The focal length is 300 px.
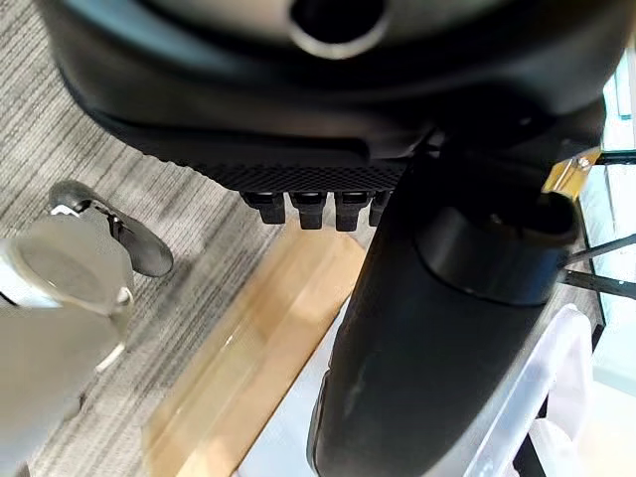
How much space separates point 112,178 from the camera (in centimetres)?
48.2

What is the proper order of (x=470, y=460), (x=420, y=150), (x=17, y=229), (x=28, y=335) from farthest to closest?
1. (x=17, y=229)
2. (x=470, y=460)
3. (x=28, y=335)
4. (x=420, y=150)

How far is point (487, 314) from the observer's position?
0.062 m

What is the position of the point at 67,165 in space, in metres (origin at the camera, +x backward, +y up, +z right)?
(-0.454, 0.134, -0.394)

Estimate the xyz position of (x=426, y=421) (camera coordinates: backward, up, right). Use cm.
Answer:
(-7.6, -4.2, 2.4)

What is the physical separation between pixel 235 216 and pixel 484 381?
575 mm

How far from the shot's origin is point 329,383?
89 millimetres

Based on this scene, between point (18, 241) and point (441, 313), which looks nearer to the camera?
point (441, 313)

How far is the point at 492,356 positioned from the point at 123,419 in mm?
702

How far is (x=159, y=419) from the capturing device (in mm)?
505

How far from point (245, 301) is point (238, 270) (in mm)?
83

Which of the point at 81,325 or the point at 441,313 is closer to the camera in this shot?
the point at 441,313

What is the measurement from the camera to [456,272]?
6.0cm

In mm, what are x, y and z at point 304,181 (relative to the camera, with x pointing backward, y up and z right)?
(-84, 20, -7)

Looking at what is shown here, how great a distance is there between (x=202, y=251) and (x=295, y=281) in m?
0.208

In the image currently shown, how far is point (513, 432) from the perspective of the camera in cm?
26.9

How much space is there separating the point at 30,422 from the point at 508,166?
24.9 centimetres

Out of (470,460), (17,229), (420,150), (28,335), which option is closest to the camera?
(420,150)

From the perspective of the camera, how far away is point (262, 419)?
1.601 feet

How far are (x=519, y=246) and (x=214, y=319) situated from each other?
2.046 ft

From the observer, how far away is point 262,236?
2.058 ft

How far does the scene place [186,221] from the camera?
0.546m

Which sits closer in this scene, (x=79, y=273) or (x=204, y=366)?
(x=79, y=273)
